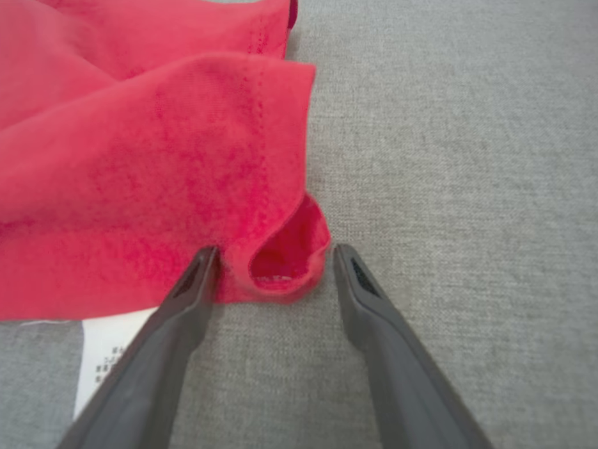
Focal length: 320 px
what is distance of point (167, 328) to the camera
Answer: 7.2 cm
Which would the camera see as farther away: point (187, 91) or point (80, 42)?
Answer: Point (80, 42)
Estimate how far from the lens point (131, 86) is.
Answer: 9.8 cm
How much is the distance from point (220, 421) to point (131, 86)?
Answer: 10.3 cm
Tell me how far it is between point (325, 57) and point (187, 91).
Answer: 10.1 cm
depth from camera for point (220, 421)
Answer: 8.0 cm
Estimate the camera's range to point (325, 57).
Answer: 17.0 cm
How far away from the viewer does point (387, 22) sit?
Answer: 19.1 cm
